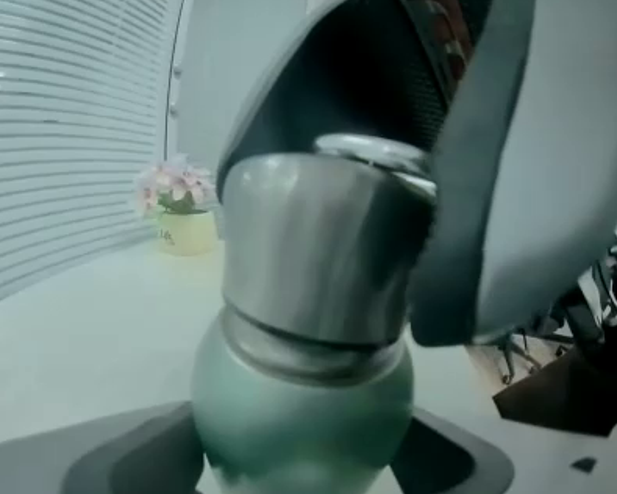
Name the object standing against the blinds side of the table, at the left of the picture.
It is a small pot of pale pink flowers.

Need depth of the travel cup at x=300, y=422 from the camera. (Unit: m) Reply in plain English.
The camera is 0.057 meters from the travel cup at x=300, y=422.

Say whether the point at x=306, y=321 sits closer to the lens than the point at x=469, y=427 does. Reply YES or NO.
YES.

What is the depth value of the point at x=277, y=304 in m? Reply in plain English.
About 0.062 meters.

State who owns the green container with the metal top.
I can't tell from the photo who owns it.

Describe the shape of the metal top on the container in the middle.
It is roughly cylindrical, with rounded edges.

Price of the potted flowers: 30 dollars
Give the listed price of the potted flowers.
30 dollars

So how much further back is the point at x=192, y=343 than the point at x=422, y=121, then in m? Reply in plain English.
Roughly 0.076 meters farther from the camera.

